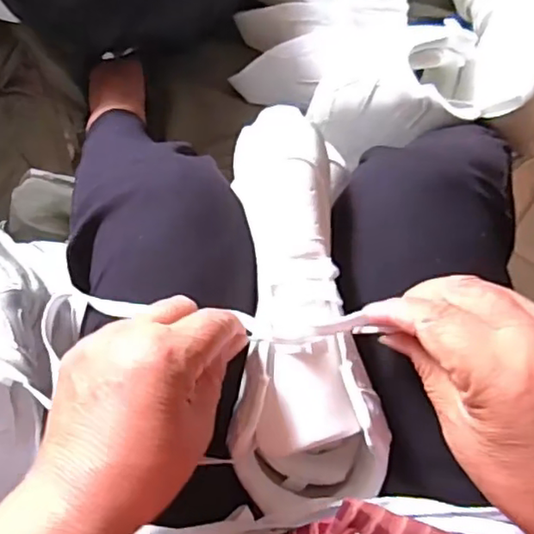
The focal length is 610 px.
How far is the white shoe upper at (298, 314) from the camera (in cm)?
36.5
